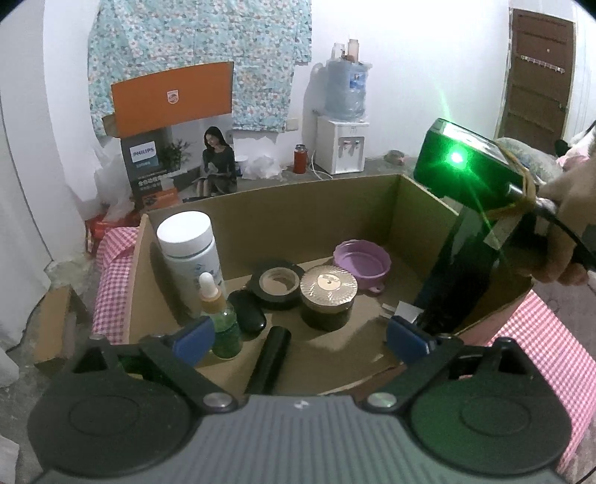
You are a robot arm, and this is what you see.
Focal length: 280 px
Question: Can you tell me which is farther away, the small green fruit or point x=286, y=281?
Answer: Not found

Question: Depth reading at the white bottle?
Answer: 23.0 cm

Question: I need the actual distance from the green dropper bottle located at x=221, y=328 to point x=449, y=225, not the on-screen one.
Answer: 25.6 cm

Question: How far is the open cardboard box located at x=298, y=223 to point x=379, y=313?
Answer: 13.9 cm

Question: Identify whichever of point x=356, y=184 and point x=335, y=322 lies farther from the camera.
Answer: Point x=356, y=184

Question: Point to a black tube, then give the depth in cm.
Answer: x=270, y=361, 23.0 cm

